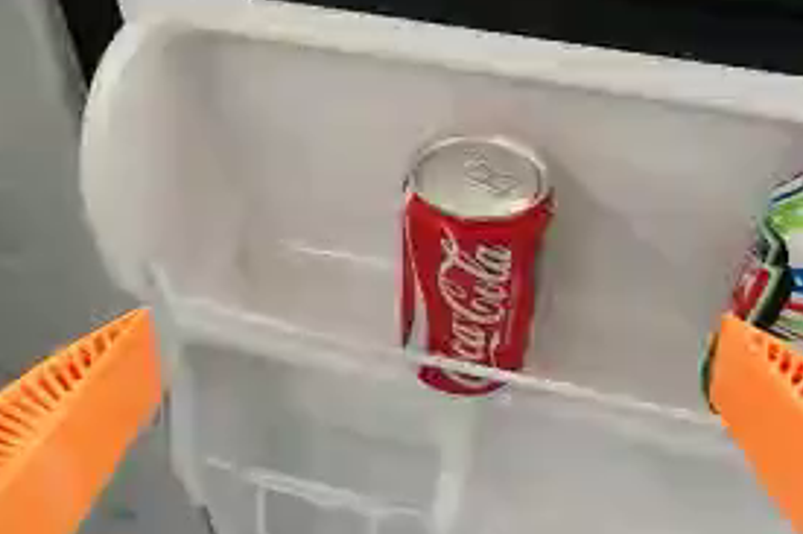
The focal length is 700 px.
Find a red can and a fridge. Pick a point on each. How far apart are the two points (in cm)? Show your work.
Red can: pixel (480, 196), depth ≈ 25.3 cm
Fridge: pixel (162, 103), depth ≈ 29.2 cm
Gap across the image ≈ 13.7 cm
Depth gap = 29.2 - 25.3 = 3.9 cm
Distance = √(gap across the image² + depth gap²) = √(13.7² + 3.9²) = 14.2 cm
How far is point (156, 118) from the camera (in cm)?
29.0
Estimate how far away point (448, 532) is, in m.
0.369
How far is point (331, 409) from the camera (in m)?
0.359
